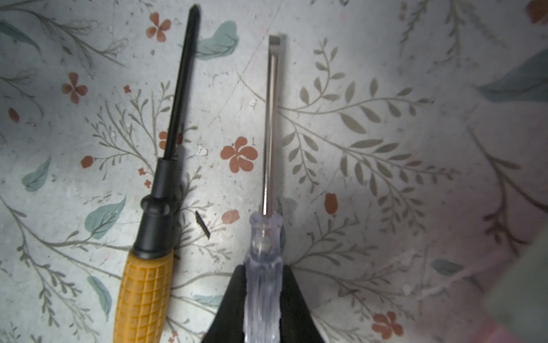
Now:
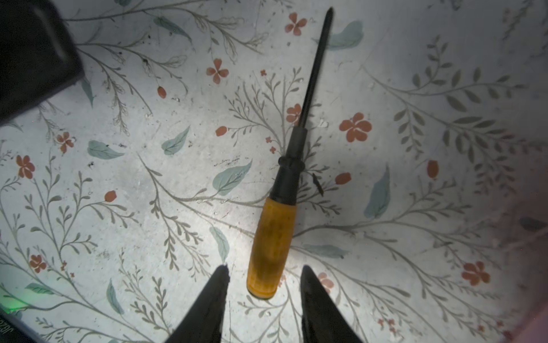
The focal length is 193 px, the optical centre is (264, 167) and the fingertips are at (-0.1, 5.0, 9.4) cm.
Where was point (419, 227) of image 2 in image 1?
[321, 272]
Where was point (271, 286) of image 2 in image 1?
out of view
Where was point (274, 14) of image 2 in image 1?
[132, 14]
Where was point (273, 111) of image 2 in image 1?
[144, 136]
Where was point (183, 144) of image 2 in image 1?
[45, 178]
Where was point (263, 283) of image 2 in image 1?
out of view
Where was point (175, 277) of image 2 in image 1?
[56, 335]
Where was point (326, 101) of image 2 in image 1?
[203, 123]
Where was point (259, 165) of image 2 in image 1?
[134, 203]
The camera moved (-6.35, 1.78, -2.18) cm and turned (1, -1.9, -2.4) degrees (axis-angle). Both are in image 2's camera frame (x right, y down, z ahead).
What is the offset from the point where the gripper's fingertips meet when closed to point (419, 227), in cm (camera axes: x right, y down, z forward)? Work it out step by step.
In image 1: (321, 272)
Lens distortion: small
With the camera's turn undone = (321, 272) rotated by (-1, 1.9, 2.4) degrees = (324, 280)
Parallax in x = 324 - 419 = -95 px
Pixels from centre = 324 - 264 = 60 px
Depth = (focal length · move right - pixels from centre · move ahead) / parallax = (193 · (-6.35) - 60 · (-2.18)) / (-95) = (-1225.55 - (-130.8)) / (-95) = -1094.75 / (-95) = 11.5 cm
Right of the camera ≈ 9.3 cm
Down from the camera ≈ 3.4 cm
From the fingertips = (right, down, depth) - fingertips = (9.3, 3.4, 11.5) - (-0.1, 5.0, 9.4) = (9.4, -1.6, 2.1) cm
Would closing now pinch that exact spot? no
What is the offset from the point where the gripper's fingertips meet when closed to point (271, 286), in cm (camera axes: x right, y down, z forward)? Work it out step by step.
In image 1: out of view, so can't triangulate
Depth ≈ 11.2 cm
Right of the camera ≈ 0.4 cm
Down from the camera ≈ 6.5 cm
From the fingertips = (right, down, depth) - fingertips = (0.4, 6.5, 11.2) - (-0.1, 5.0, 9.4) = (0.5, 1.5, 1.8) cm
Would closing now pinch that exact spot? no
